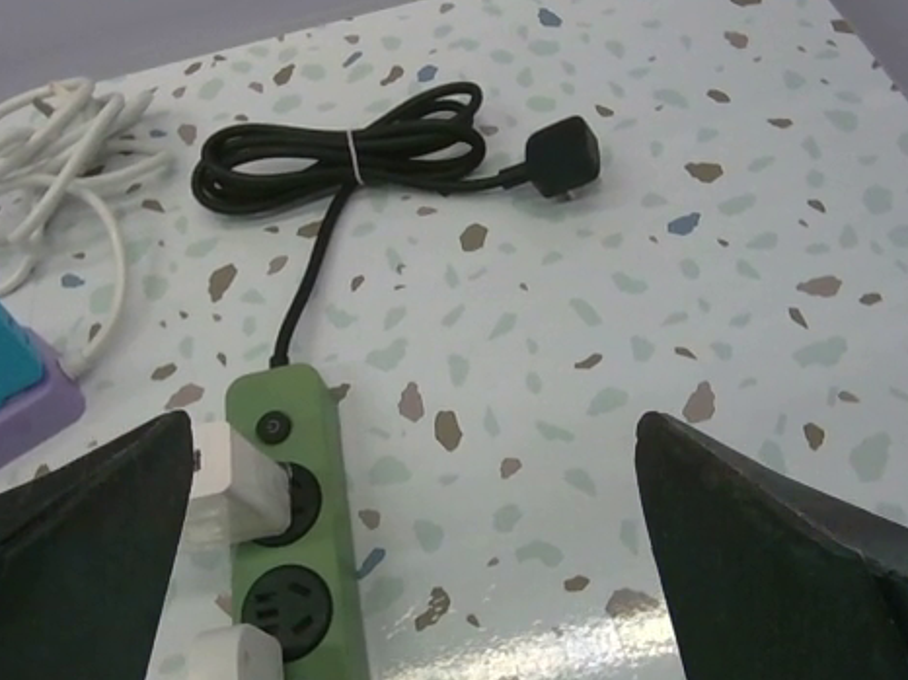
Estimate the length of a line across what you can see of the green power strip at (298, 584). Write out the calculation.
Actual size ≈ 4.9 cm
Endpoints: (232, 593), (354, 578)
Apparent size = √((354 − 232)² + (593 − 578)²) = 123 px
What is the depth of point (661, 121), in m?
0.439
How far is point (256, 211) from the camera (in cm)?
42.8
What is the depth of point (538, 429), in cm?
35.4
